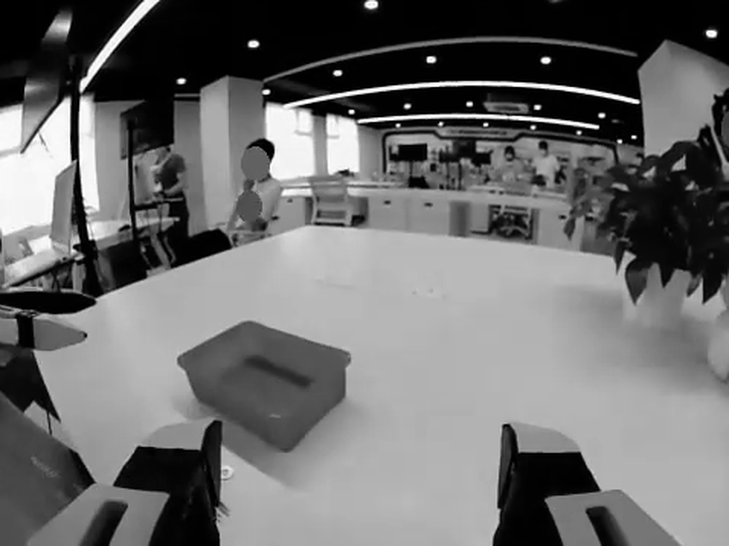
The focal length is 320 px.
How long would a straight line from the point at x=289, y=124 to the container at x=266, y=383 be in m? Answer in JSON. {"value_m": 5.77}
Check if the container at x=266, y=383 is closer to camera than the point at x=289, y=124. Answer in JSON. {"value": true}
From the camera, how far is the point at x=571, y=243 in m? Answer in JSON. {"value_m": 2.27}
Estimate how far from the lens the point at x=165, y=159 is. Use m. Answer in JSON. {"value_m": 2.07}
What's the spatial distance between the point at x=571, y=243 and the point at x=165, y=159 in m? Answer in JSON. {"value_m": 3.35}
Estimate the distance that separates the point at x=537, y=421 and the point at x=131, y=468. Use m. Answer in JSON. {"value_m": 0.34}
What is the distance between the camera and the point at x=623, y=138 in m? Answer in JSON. {"value_m": 3.77}
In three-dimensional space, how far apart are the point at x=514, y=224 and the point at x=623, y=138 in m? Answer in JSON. {"value_m": 2.73}
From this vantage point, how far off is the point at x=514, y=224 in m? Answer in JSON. {"value_m": 4.34}
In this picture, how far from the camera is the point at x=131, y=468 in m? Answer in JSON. {"value_m": 0.08}
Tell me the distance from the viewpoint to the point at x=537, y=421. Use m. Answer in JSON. {"value_m": 0.28}
